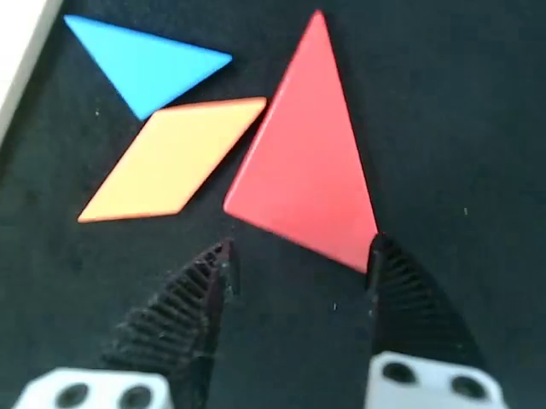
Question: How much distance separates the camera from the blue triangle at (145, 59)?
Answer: Approx. 11.8 centimetres.

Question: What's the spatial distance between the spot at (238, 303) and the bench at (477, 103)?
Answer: Approx. 11.9 centimetres.

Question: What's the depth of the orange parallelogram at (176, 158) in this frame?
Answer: Approx. 13.3 centimetres.

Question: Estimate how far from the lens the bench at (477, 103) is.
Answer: Approx. 13.3 centimetres.

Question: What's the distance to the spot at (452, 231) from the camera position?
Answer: Approx. 15.4 centimetres.

